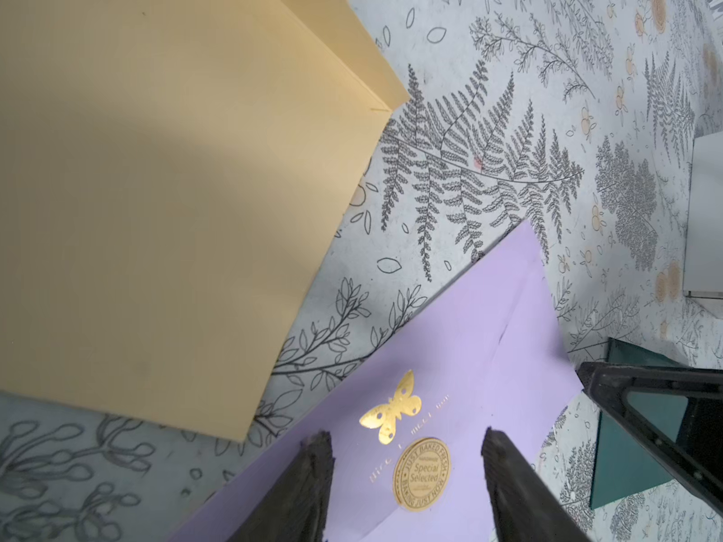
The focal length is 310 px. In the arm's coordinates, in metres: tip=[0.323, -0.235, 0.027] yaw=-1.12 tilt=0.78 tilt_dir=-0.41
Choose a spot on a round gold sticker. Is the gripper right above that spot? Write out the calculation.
Round gold sticker: pixel (422, 469)
Spot straight below the gripper: (374, 423)
Offset right in the image: about 0.023 m
Offset up in the image: about -0.023 m
Image right, in the arm's axes = (cos(yaw), sin(yaw)) = (cos(-1.12), sin(-1.12)) = (0.436, -0.900)
Image up, in the arm's axes = (-sin(yaw), cos(yaw)) = (0.900, 0.436)
Move = offset right * image right + offset up * image up = 0.023 * (0.436, -0.900) + (-0.023) * (0.900, 0.436) = (-0.011, -0.031) m
New position = tip + move = (0.323, -0.235) + (-0.011, -0.031) = (0.312, -0.266) m
Length of the move = sqrt((-0.011)^2 + (-0.031)^2) = 0.033 m
Lined up (within 0.02 m)? 0.033 >= 0.02, so no
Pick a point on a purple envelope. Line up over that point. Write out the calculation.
Purple envelope: pixel (480, 347)
Spot straight below the gripper: (374, 423)
Offset right in the image: about 0.057 m
Offset up in the image: about 0.018 m
Image right, in the arm's axes = (cos(yaw), sin(yaw)) = (cos(-1.12), sin(-1.12)) = (0.436, -0.900)
Image up, in the arm's axes = (-sin(yaw), cos(yaw)) = (0.900, 0.436)
Move = offset right * image right + offset up * image up = 0.057 * (0.436, -0.900) + 0.018 * (0.900, 0.436) = (0.041, -0.043) m
New position = tip + move = (0.323, -0.235) + (0.041, -0.043) = (0.364, -0.278) m
Length of the move = sqrt(0.041^2 + (-0.043)^2) = 0.059 m
Lined up already (within 0.02 m)? 0.059 >= 0.02, so no
